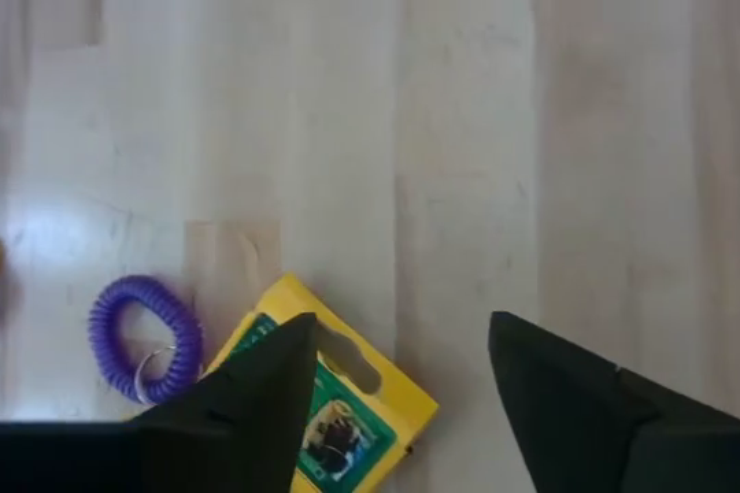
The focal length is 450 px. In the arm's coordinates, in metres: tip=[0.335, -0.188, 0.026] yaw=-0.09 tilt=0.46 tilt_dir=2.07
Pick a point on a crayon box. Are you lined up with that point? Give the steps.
Crayon box: pixel (350, 410)
Spot straight below the gripper: (427, 312)
Offset right in the picture ≈ -0.022 m
Offset up in the picture ≈ -0.029 m
Picture right, in the arm's axes = (cos(yaw), sin(yaw)) = (cos(-0.09), sin(-0.09)) = (0.996, -0.090)
Picture up, in the arm's axes = (-sin(yaw), cos(yaw)) = (0.090, 0.996)
Move = offset right × picture right + offset up × picture up = -0.022 × (0.996, -0.090) + (-0.029) × (0.090, 0.996) = (-0.025, -0.027) m
Target = tip + move = (0.335, -0.188) + (-0.025, -0.027) = (0.310, -0.215) m
Distance to move = √((-0.025)² + (-0.027)²) = 0.037 m
Lined up (within 0.02 m)? 0.037 ≥ 0.02, so no
